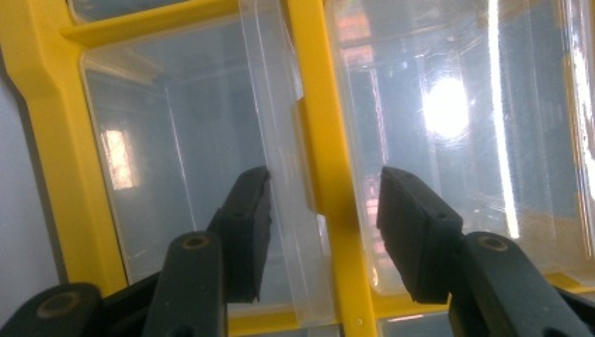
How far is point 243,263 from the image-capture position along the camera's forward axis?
7.3 centimetres

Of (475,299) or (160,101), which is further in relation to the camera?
(160,101)

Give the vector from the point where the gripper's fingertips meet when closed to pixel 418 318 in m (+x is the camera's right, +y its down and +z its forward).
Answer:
(0.037, 0.050, 0.003)

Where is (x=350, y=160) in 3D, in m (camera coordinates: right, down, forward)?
(0.019, -0.003, 0.108)

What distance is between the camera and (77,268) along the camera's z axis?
114mm

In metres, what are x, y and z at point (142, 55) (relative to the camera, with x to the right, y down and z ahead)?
(-0.061, -0.045, 0.119)

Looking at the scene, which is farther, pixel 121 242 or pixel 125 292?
pixel 121 242

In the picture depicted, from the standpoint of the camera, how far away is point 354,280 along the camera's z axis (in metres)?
0.109

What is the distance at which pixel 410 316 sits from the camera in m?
0.115

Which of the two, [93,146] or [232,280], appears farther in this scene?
[93,146]

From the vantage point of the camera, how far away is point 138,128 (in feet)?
0.405

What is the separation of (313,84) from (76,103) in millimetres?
89

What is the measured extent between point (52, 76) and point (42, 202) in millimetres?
50

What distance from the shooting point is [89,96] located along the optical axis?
11.8 centimetres

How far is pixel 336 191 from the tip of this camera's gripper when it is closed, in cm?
0.8

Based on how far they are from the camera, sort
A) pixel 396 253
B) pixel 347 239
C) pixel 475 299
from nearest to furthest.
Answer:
pixel 475 299 → pixel 396 253 → pixel 347 239

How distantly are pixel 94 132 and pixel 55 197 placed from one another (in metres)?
0.028

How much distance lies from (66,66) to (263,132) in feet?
0.257

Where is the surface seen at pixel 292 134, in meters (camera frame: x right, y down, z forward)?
(-0.002, -0.012, 0.106)

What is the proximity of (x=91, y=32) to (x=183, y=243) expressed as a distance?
0.096m

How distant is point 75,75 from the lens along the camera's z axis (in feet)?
0.376

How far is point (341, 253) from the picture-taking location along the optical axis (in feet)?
0.354

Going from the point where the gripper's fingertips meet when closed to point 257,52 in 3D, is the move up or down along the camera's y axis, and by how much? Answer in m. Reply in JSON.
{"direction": "up", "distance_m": 0.045}

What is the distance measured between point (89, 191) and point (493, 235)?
13.0cm

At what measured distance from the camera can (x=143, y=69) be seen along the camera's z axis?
0.121 meters

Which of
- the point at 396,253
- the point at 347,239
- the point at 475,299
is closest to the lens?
the point at 475,299

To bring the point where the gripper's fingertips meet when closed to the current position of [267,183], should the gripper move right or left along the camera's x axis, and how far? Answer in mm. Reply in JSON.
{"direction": "left", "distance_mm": 19}
